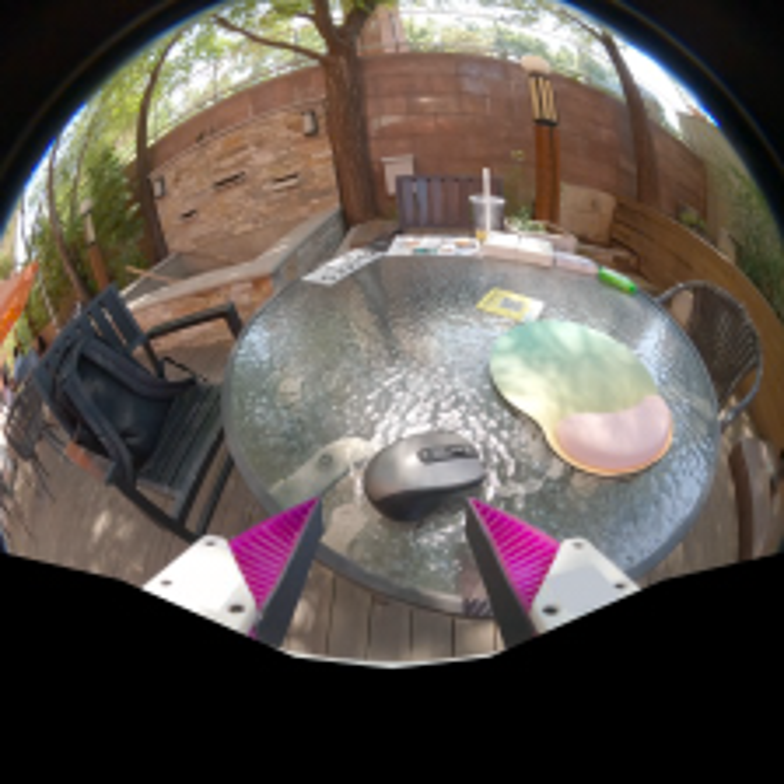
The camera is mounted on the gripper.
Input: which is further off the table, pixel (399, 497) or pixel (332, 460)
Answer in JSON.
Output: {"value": "pixel (399, 497)"}
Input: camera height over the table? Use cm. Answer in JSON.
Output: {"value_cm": 22}
